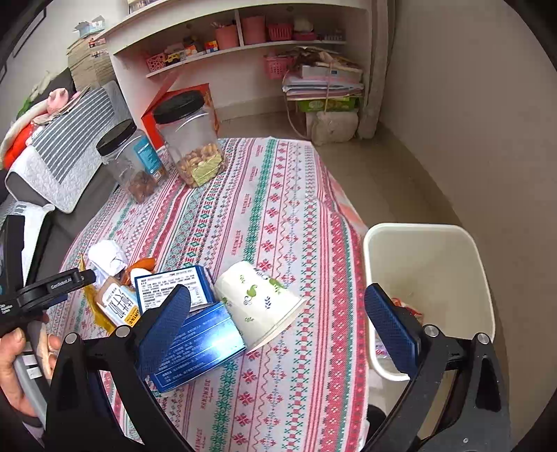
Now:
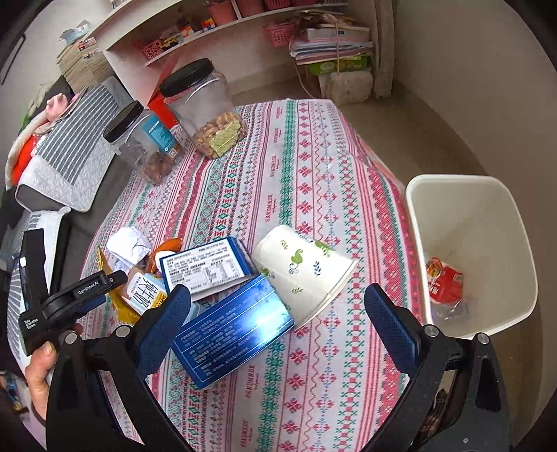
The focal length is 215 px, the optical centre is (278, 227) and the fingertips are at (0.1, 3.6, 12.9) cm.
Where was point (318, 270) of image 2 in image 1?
[268, 304]
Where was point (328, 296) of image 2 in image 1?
[274, 327]
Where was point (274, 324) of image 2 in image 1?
[228, 346]
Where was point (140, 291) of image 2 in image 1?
[116, 301]
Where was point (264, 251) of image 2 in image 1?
[224, 283]
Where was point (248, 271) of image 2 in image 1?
[210, 298]
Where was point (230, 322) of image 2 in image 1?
[190, 339]
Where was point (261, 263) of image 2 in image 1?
[221, 292]
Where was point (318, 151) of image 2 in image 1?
[287, 194]
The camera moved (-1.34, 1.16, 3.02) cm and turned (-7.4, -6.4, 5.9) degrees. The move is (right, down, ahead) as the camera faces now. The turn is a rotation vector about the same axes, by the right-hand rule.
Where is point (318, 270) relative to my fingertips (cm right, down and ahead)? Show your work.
Same point in image 1: (268, 304)
Lens distortion: small
With the camera's turn undone = (268, 304) rotated by (7.4, 6.4, -5.9) degrees = (298, 273)
Parallax in x = 298 - 318 = -20 px
Pixels from centre = 298 - 278 = 20 px
Depth = (focal length · move right - pixels from centre · move ahead) / parallax = (215 · (-1.34) - 20 · 3.02) / (-20) = (-288.1 - 60.4) / (-20) = -348.5 / (-20) = 17.4 cm
Right of the camera = (x - centre x) · depth / focal length = (318 - 278) · 17.4 / 215 = 3.2 cm
Down from the camera = (y - centre y) · depth / focal length = (270 - 227) · 17.4 / 215 = 3.5 cm
From the fingertips = (right, down, depth) - fingertips = (3.2, 3.5, 17.4) - (0.1, 3.6, 12.9) = (3.1, -0.1, 4.5) cm
Between the fingers? no
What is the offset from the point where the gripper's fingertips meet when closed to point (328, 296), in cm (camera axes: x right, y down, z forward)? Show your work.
Same point in image 1: (274, 327)
Lens distortion: small
With the camera's turn undone = (274, 327) rotated by (7.4, 6.4, -5.9) degrees = (306, 294)
Parallax in x = 306 - 328 = -22 px
Pixels from centre = 306 - 278 = 28 px
Depth = (focal length · move right - pixels from centre · move ahead) / parallax = (215 · (-1.34) - 28 · 3.02) / (-22) = (-288.1 - 84.56) / (-22) = -372.66 / (-22) = 16.9 cm
Right of the camera ≈ 4.1 cm
Down from the camera ≈ 5.8 cm
From the fingertips = (right, down, depth) - fingertips = (4.1, 5.8, 16.9) - (0.1, 3.6, 12.9) = (4.0, 2.2, 4.0) cm
Between the fingers? no
